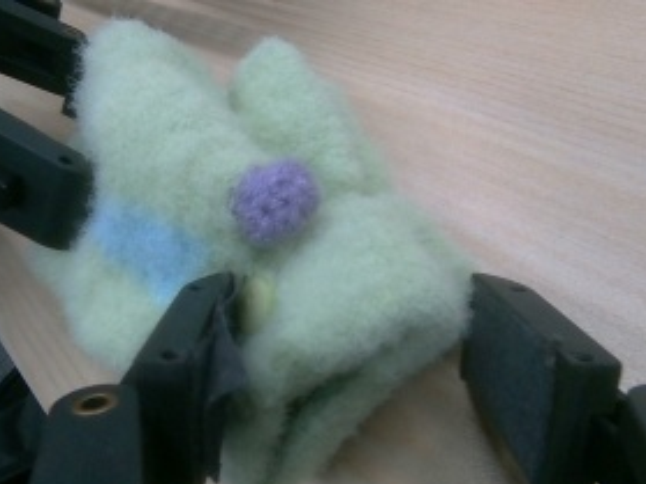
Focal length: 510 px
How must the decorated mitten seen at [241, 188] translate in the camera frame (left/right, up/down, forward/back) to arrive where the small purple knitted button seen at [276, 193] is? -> Right: 0.6 centimeters, then down: 0.2 centimeters, then back: 0.4 centimeters.
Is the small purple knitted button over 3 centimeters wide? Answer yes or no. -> No.
